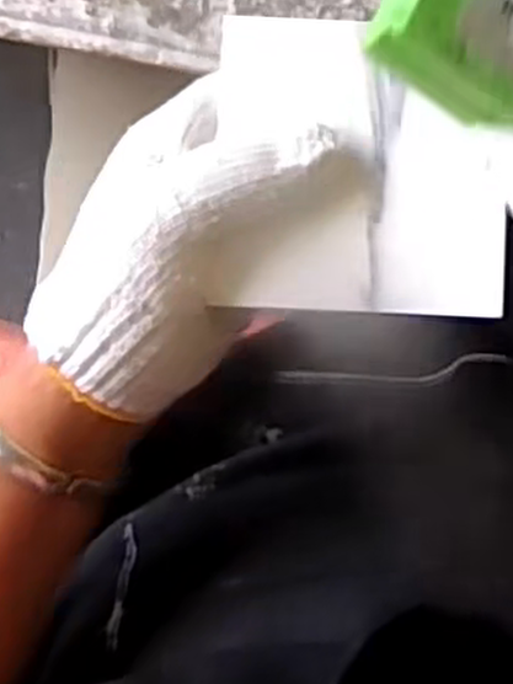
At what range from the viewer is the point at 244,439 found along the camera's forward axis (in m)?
0.48

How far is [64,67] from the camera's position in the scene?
54.4 centimetres

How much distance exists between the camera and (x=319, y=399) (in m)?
0.47

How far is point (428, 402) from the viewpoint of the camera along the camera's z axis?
0.46m

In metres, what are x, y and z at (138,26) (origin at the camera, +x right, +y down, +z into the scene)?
(-0.052, -0.140, 0.421)

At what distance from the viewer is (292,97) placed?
0.33m

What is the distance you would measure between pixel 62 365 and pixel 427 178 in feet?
0.45

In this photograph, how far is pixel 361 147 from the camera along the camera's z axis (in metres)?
0.32

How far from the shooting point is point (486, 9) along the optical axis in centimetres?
27.7

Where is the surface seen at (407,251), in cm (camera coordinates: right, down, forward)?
(5.2, -3.1, 32.2)

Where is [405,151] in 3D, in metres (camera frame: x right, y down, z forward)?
(0.051, -0.065, 0.321)

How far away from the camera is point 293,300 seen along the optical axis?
0.33 m

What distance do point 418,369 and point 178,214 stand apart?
19.6 cm

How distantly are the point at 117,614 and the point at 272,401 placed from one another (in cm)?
11.9

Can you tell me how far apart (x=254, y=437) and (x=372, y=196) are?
0.620ft

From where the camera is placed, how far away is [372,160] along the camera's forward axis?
1.057 feet
